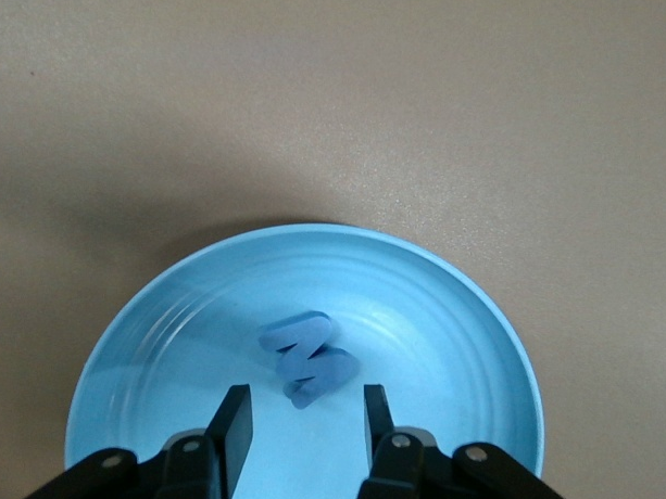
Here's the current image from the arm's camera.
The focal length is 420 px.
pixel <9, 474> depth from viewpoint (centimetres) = 18.6
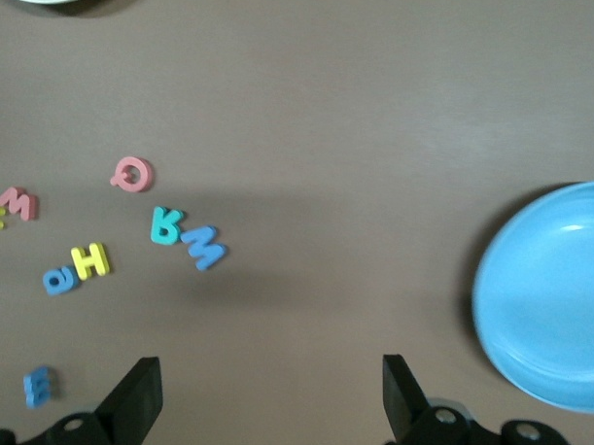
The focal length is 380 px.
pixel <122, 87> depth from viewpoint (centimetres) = 34.6
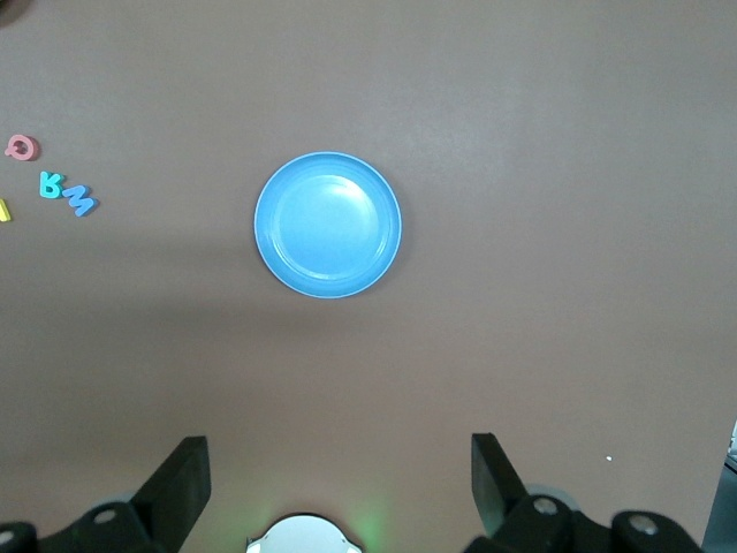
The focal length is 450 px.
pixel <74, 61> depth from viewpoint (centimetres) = 57.1
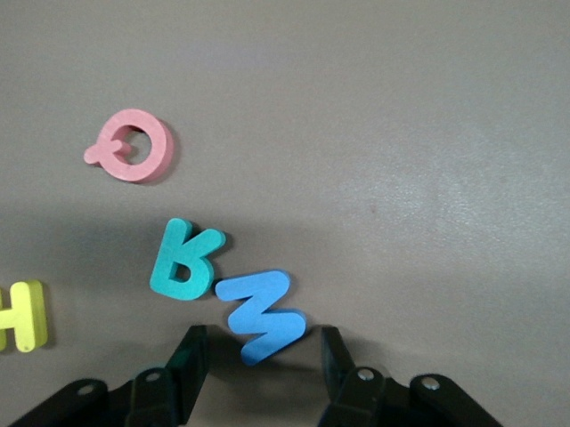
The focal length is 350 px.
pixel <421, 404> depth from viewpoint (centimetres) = 9.7
